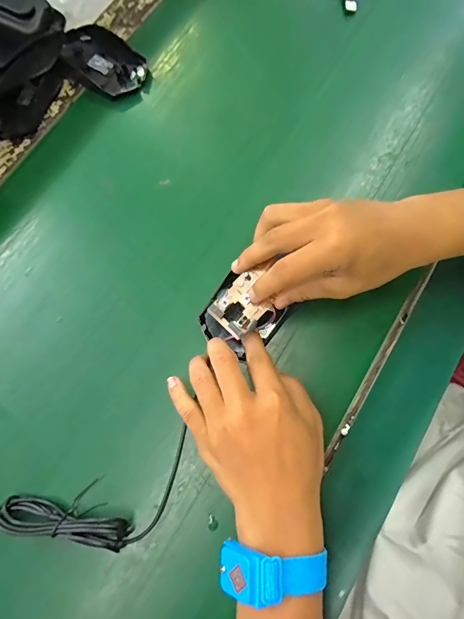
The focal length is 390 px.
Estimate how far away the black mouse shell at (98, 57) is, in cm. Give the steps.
Endpoints: (64, 40), (145, 81)
Actual size ≈ 9.9 cm
Size in the image = √((145 - 64)² + (81 - 40)²) = 91 px
Distance from the camera = focal length × actual size / size in the image = 390 × 9.9 / 91 = 42.4 cm
